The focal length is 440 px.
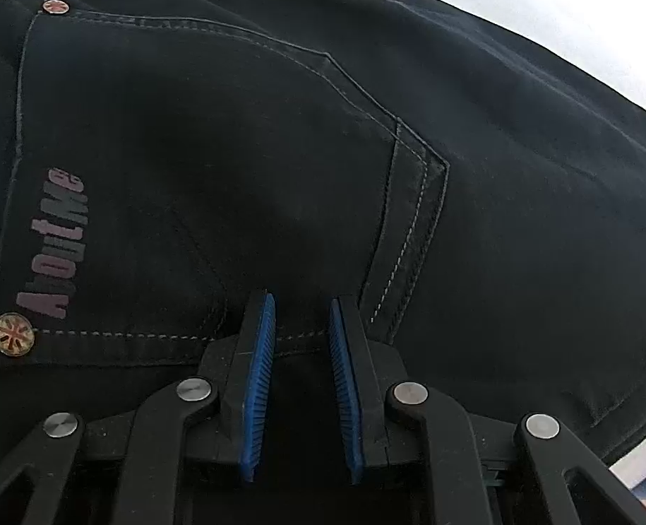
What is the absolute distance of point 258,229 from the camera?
5.13 inches

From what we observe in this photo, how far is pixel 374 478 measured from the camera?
0.232 feet

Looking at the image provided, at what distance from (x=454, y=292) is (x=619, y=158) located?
0.531 ft

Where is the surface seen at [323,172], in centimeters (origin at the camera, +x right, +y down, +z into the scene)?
(0.0, -3.0, 14.1)

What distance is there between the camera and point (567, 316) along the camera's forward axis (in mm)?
157

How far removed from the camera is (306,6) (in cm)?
17.7

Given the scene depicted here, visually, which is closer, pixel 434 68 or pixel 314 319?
pixel 314 319

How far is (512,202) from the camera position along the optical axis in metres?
0.167

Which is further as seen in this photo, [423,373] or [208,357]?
[423,373]

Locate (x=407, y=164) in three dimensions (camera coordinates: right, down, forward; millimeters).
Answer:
(31, -35, 154)

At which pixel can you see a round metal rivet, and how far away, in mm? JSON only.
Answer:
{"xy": [14, 333], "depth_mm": 97}

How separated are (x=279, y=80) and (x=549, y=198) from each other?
129 mm

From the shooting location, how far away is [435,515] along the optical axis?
5.5 cm

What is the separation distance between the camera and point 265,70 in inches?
5.88

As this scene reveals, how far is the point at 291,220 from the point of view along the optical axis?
0.133 meters

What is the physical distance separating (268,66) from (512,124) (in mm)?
119

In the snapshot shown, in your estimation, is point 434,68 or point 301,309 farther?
point 434,68

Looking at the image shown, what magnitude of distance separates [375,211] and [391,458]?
0.294 ft
